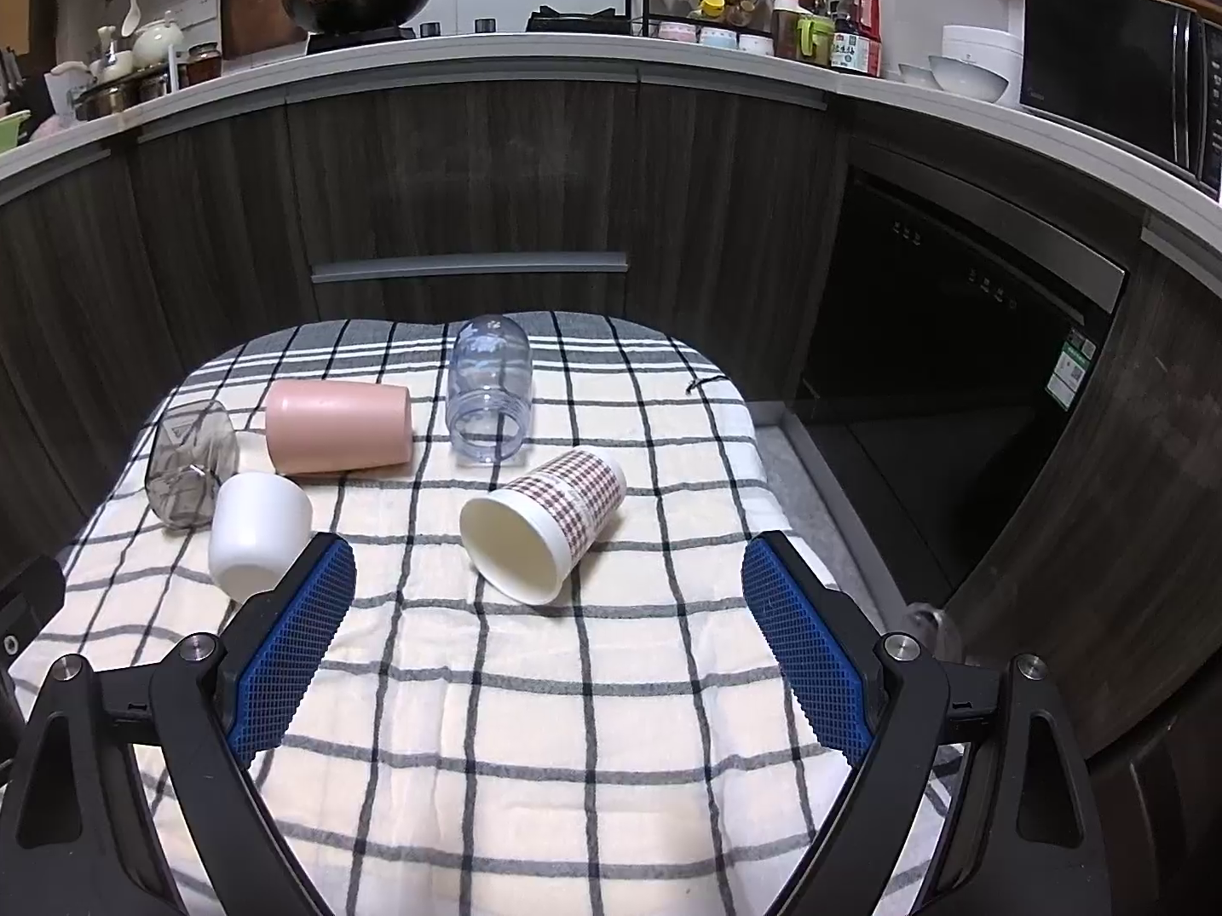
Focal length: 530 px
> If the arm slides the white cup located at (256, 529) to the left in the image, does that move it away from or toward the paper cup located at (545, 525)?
away from
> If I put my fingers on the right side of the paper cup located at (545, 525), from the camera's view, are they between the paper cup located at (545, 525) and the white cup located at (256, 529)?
no
